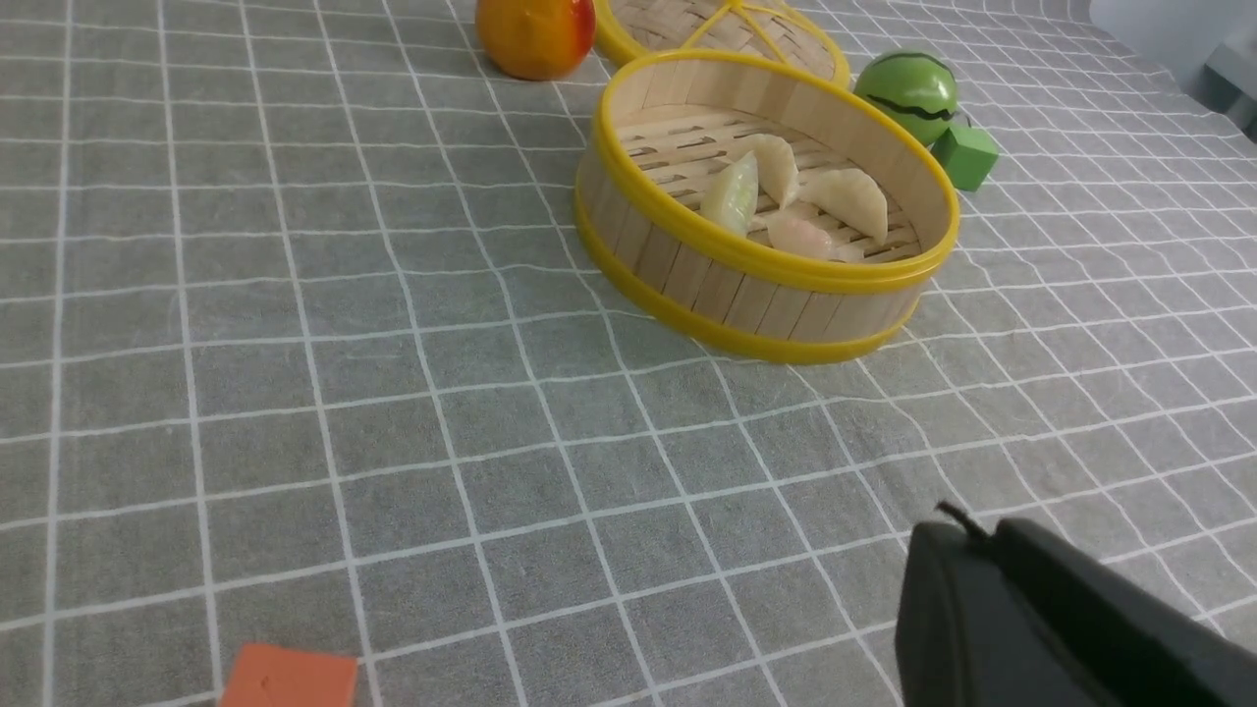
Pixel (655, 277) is 1.3 in above the table.
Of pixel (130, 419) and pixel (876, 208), pixel (876, 208) is higher.
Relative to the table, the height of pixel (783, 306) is 1.8 in.
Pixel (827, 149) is 2.1 in above the table.
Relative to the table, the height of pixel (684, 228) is 2.8 in.
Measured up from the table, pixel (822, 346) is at 0.8 in.
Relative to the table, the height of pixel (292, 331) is 0.0 in.
